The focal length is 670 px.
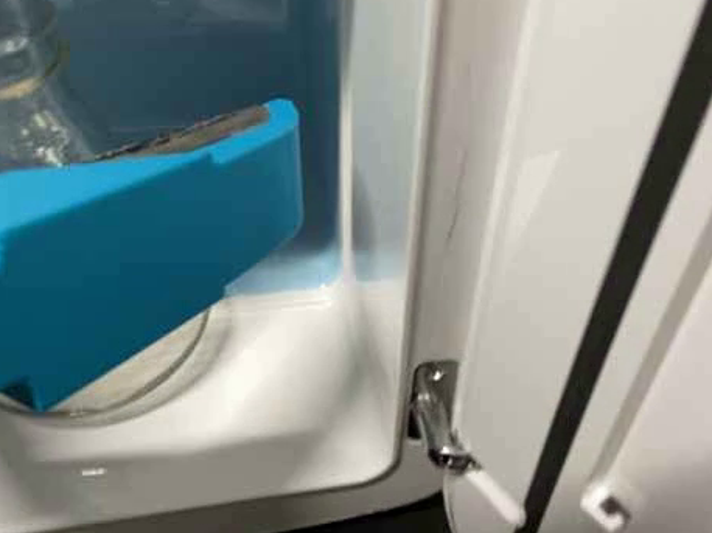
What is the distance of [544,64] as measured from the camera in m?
0.109

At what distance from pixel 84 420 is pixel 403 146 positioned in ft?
0.490

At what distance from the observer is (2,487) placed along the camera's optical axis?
8.20 inches

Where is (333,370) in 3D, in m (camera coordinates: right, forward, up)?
(-0.008, 0.238, -0.037)

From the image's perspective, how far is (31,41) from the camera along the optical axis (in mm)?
154

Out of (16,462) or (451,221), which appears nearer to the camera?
(451,221)

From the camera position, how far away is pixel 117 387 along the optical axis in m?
0.232

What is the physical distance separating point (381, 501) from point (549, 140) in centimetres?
14.5

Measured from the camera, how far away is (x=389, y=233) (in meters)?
0.168

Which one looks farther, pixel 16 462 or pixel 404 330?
pixel 16 462

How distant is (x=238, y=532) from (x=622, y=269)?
0.157 m

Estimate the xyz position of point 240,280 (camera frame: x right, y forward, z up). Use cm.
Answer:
(-4.6, 26.9, -0.6)

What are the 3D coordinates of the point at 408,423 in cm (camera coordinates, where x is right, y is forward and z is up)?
(1.5, 19.4, -4.5)

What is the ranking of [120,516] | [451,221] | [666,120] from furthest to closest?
[120,516]
[451,221]
[666,120]

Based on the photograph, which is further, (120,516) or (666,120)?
(120,516)

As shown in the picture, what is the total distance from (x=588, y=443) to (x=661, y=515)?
1.9 cm

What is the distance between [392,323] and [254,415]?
7.4 cm

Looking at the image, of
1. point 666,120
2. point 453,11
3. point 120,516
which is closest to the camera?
point 666,120

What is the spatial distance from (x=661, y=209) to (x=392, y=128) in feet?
0.221

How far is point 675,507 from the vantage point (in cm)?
12.8

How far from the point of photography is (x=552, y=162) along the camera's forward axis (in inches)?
4.53

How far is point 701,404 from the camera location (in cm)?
11.3

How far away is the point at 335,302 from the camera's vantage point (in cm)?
26.1
